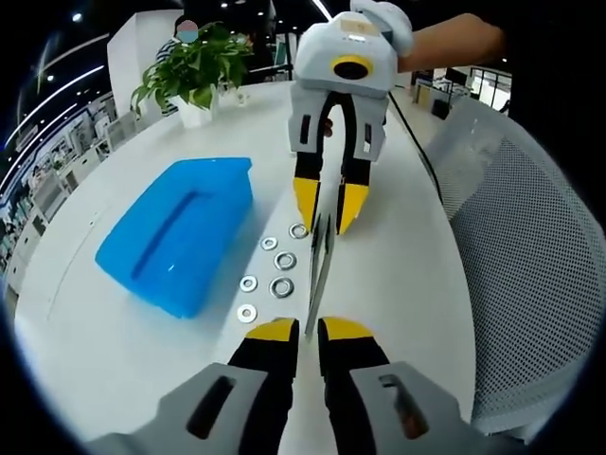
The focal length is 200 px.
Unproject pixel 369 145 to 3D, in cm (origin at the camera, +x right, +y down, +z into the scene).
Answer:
(5.4, -7.1, 15.5)

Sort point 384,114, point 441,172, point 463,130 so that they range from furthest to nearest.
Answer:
1. point 441,172
2. point 463,130
3. point 384,114

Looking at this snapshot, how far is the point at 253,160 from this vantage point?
12.03 inches

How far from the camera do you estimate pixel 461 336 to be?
11.2 centimetres

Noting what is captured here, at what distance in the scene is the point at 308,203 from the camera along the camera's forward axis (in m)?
0.169

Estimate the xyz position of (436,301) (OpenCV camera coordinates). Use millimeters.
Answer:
(111, 63, 138)

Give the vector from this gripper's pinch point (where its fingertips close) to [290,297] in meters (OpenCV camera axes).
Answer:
(-0.017, -0.005, 0.035)

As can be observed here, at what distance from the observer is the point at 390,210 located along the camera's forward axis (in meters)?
0.216

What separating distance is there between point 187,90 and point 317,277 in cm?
57.1

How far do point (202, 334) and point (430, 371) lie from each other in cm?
17.7

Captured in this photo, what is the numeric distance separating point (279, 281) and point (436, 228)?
0.592ft

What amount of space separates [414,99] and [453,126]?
564.2 centimetres

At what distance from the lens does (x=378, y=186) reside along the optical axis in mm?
249

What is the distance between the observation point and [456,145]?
0.834 feet

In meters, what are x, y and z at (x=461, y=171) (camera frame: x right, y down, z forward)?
(0.259, -0.096, 0.251)

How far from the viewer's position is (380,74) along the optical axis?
0.101 m

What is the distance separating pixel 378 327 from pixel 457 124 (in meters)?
0.349

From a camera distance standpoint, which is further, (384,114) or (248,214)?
(248,214)

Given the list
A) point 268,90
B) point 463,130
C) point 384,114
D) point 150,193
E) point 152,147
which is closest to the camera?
point 384,114

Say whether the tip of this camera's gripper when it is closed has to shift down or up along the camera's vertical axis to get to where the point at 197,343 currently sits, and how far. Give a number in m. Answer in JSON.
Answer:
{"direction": "down", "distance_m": 0.031}

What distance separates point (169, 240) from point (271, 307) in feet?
0.473

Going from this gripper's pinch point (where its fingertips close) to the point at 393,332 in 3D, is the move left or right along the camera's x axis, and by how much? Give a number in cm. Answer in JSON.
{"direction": "right", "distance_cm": 6.1}

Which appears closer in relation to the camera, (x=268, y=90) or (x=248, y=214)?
(x=248, y=214)

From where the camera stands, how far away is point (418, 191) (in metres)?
0.243

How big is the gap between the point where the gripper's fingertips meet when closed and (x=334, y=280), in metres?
0.051

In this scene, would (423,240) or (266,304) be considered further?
(423,240)

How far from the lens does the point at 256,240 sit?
7.52 inches
